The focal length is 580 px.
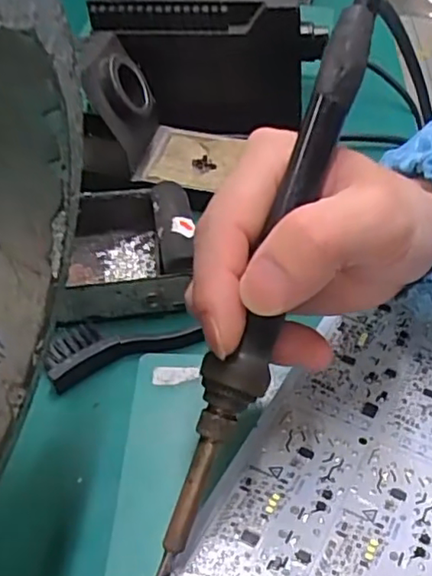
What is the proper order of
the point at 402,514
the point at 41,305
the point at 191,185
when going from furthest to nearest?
the point at 191,185, the point at 41,305, the point at 402,514

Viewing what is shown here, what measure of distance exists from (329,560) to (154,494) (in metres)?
0.087

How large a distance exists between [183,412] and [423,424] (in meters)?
0.115

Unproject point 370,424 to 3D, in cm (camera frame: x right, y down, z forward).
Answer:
(6.9, 6.1, 24.8)

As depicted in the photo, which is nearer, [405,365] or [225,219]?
[225,219]

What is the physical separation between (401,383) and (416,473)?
0.050 meters

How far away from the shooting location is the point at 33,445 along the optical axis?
0.271 metres

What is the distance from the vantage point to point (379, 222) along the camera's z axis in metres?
0.183

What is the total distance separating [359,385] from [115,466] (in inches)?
4.72

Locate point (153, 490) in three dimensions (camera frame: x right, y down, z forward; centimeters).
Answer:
(-2.8, 9.0, 25.3)

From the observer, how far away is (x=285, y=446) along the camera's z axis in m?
0.239

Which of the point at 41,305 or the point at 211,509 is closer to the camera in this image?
the point at 211,509

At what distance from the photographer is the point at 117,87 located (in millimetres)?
395

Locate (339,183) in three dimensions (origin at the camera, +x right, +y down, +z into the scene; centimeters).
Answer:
(4.3, -3.4, 20.4)

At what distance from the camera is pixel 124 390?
0.301 meters

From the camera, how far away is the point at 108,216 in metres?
0.381

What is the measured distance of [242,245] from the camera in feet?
0.639

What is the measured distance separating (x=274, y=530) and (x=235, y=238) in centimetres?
10.9

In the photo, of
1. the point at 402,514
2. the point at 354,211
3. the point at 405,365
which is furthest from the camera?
the point at 405,365

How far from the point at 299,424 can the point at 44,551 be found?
11.9cm

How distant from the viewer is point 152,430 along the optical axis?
0.274 metres

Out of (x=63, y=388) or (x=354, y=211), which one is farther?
(x=63, y=388)

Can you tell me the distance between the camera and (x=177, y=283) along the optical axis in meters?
0.324
